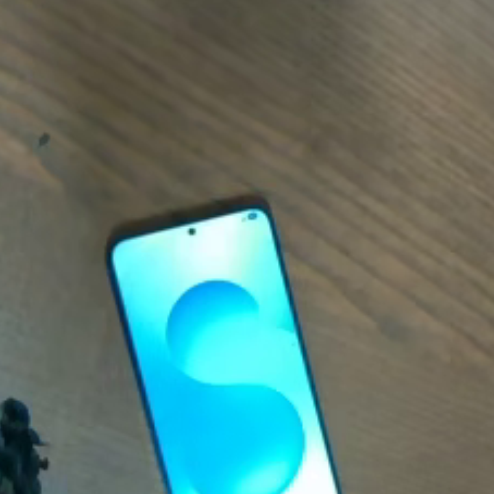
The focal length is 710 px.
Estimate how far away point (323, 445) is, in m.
0.322
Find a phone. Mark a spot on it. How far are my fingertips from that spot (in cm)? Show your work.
Where the fingertips would meet: pixel (310, 477), depth ≈ 9.5 cm
Phone: pixel (196, 270), depth ≈ 30.3 cm
Ahead = object depth − fingertip depth = 30.3 − 9.5 = 20.8 cm
Right of the fingertips ≈ -5.1 cm
Down from the fingertips ≈ -1.5 cm
Total distance = √(ahead² + right² + down²) = √(20.8² + (-5.1)² + (-1.5)²) = 21.5 cm
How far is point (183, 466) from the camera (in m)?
0.295
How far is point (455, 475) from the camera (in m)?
0.360
